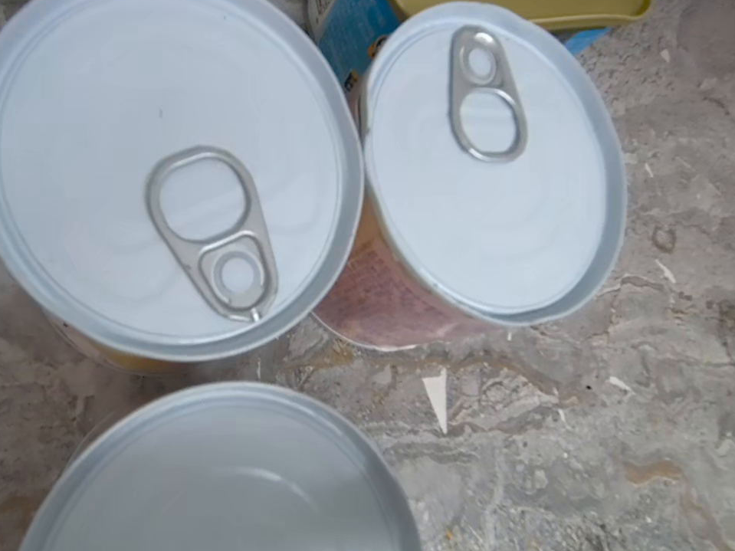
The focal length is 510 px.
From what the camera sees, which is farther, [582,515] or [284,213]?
[582,515]

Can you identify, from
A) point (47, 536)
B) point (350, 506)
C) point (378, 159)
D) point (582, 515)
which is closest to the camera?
point (47, 536)

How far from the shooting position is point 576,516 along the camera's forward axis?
0.661 feet

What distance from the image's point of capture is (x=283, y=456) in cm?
9.4

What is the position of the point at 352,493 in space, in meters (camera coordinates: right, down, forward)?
(-0.004, 0.040, 0.099)

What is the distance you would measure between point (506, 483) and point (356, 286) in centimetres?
9.9

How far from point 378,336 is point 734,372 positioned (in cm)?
18.1

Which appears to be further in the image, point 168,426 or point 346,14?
point 346,14

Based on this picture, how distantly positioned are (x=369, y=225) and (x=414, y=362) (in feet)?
0.249

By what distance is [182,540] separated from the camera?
0.272 ft

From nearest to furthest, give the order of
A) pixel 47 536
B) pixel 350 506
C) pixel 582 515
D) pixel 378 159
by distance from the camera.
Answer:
pixel 47 536
pixel 350 506
pixel 378 159
pixel 582 515

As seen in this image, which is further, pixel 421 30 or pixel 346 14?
pixel 346 14

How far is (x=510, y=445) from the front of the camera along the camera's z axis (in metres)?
0.194

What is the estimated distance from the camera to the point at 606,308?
0.748ft

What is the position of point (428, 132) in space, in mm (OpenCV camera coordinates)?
(13, -31, 127)

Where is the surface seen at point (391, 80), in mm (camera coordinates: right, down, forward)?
(4, -42, 124)

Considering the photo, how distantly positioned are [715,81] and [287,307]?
0.900 ft

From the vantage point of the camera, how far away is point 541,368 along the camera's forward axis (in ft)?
0.679

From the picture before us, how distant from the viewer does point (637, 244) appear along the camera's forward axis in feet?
0.797

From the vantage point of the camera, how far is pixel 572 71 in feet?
0.488

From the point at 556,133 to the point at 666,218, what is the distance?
0.445ft

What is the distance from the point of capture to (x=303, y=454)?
0.095 metres

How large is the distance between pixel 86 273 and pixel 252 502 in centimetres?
4.9
